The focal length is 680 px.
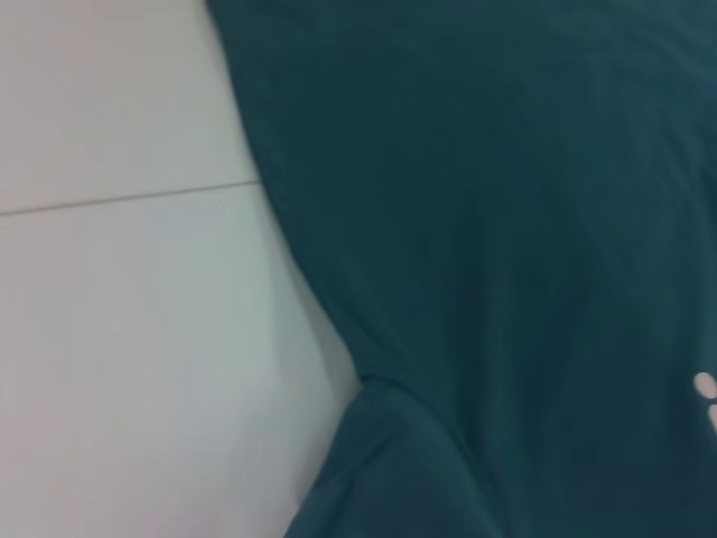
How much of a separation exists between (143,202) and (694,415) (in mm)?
289

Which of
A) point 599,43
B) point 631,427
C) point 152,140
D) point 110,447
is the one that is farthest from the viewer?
point 599,43

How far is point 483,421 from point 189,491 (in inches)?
5.01

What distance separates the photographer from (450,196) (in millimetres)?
382

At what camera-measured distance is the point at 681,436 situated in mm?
320

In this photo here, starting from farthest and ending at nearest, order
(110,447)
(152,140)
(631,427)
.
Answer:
(152,140) > (631,427) > (110,447)

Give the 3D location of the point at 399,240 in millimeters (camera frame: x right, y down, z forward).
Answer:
(25, -17, 359)

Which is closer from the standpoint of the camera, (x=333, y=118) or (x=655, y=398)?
(x=655, y=398)

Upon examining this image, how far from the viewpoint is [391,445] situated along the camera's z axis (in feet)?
0.97

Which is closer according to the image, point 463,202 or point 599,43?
point 463,202

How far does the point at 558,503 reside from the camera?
0.945 ft

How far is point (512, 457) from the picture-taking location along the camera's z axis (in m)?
0.29

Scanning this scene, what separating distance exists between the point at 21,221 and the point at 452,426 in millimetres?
225

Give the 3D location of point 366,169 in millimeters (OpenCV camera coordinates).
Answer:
(9, -58, 383)

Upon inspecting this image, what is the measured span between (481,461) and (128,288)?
178 mm

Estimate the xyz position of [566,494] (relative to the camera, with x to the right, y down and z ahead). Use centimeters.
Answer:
(9.1, 9.3, 29.0)

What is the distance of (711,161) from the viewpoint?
432 mm

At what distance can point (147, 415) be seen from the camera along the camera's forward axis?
29.0cm

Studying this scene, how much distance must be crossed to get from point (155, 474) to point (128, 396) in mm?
37

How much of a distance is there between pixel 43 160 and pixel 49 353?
11.1 centimetres

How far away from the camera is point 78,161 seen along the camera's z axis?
356mm

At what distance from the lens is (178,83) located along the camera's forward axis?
0.40 metres

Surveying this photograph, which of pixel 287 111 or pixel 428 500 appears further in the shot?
pixel 287 111
